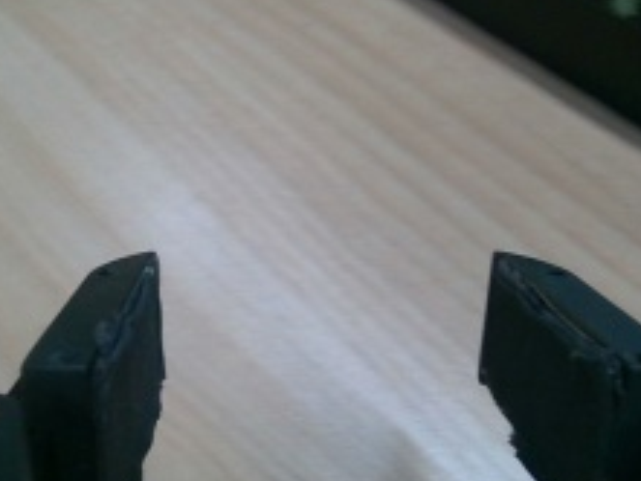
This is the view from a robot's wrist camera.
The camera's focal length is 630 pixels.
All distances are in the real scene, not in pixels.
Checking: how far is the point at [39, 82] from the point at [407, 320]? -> 14.2 cm
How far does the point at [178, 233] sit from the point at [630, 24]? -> 13.4 cm
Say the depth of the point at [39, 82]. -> 20.2 cm
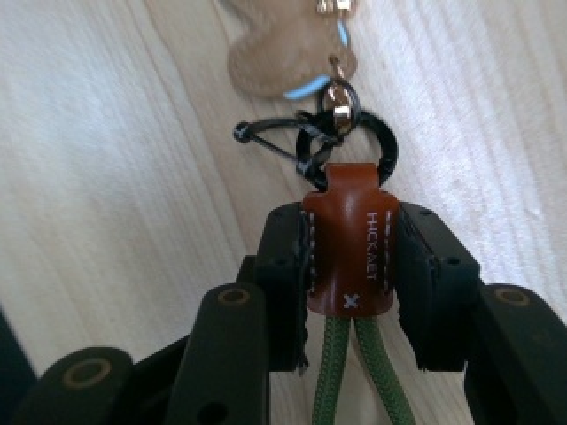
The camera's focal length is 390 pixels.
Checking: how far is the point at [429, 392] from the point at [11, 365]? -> 14.4 cm
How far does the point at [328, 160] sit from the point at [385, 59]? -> 3.6 cm
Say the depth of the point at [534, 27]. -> 10.1 cm
